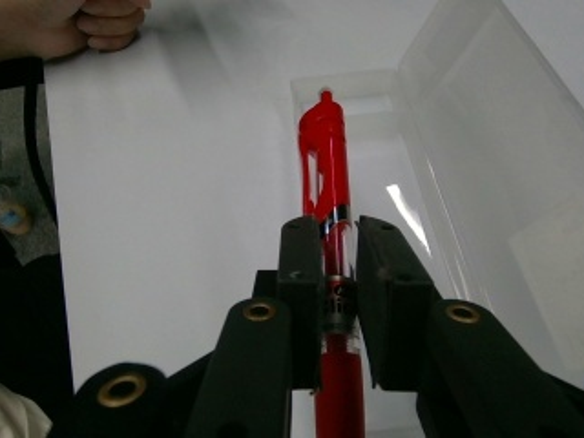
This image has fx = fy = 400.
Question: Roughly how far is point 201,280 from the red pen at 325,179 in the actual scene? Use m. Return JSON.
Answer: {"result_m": 0.119}

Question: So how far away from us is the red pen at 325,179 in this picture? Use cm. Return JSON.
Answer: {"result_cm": 11.4}

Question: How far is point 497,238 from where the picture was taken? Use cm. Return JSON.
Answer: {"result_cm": 18.5}

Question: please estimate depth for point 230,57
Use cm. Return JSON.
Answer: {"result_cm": 32.3}

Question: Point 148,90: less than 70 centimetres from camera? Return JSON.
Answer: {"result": true}

